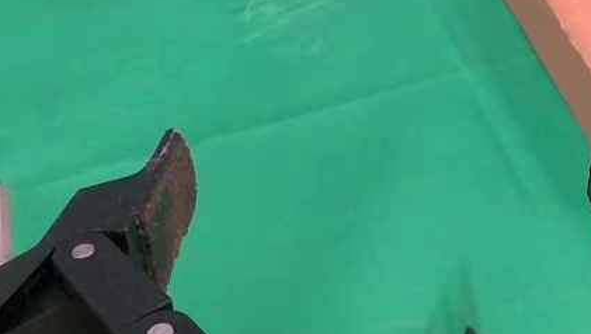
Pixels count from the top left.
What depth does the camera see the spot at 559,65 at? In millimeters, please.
~423 mm.
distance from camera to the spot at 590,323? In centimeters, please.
~35.9 cm.
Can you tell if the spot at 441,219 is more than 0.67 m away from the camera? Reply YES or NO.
NO.
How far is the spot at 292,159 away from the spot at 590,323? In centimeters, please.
~20.6 cm.
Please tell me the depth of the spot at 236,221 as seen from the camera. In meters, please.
~0.375 m.
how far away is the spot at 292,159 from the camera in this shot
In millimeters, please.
~396 mm.
